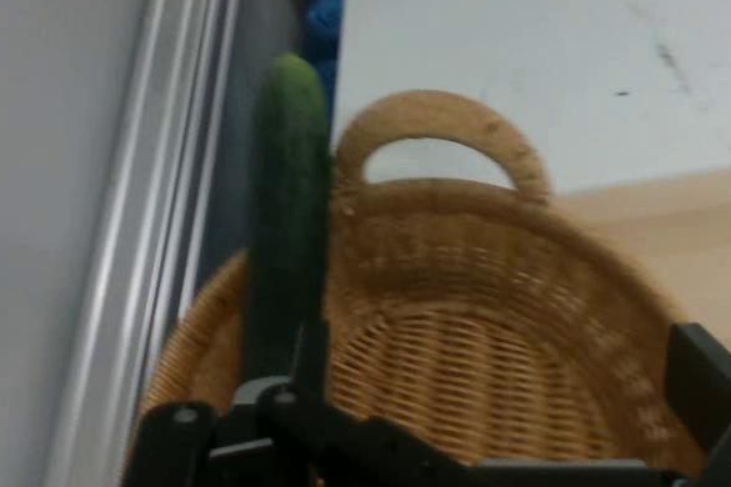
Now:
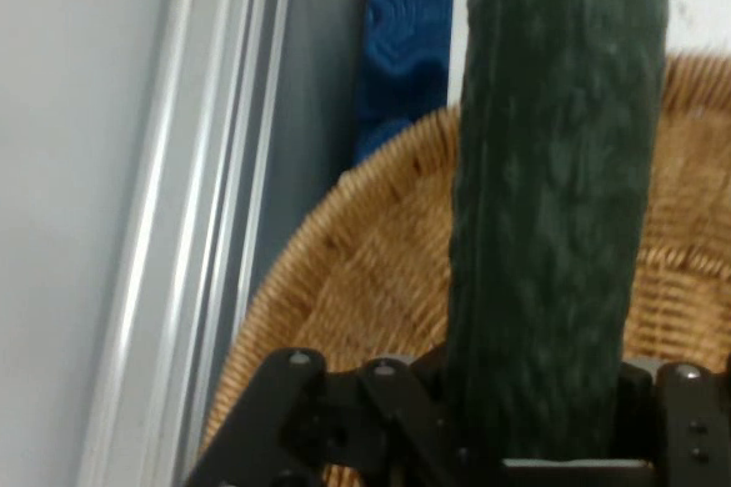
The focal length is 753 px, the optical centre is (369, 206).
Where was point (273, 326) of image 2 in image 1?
[181, 358]
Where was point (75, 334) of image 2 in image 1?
[44, 369]
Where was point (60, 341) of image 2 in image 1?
[32, 375]
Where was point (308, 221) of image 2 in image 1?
[207, 286]
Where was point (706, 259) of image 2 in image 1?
[485, 309]
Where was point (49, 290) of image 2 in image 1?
[24, 335]
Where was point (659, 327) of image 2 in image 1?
[452, 357]
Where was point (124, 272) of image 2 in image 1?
[84, 321]
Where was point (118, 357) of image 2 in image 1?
[77, 388]
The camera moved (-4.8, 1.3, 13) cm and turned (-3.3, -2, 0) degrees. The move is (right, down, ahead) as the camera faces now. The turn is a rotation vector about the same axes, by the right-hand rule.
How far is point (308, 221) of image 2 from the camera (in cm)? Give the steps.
Same point in image 1: (207, 286)
Lens distortion: small
With the camera's turn undone = (207, 286) rotated by (3.3, 2, 0) degrees = (235, 242)
Shift in x = 235 - 308 = -73 px
Pixels from centre = 235 - 369 = -134 px
Depth = (focal length * move right - pixels from centre * move ahead) / shift = (753 * (-4.8) - (-134) * 13) / (-73) = (-3614.4 - (-1742)) / (-73) = -1872.4 / (-73) = 25.6 cm
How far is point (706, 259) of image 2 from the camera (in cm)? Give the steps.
Same point in image 1: (485, 309)
Lens distortion: small
With the camera's turn undone = (485, 309) rotated by (3.3, 2, 0) degrees = (511, 266)
Shift in x = 511 - 706 = -195 px
Pixels from centre = 511 - 369 = 142 px
Depth = (focal length * move right - pixels from centre * move ahead) / shift = (753 * (-4.8) - 142 * 13) / (-195) = (-3614.4 - 1846) / (-195) = -5460.4 / (-195) = 28.0 cm
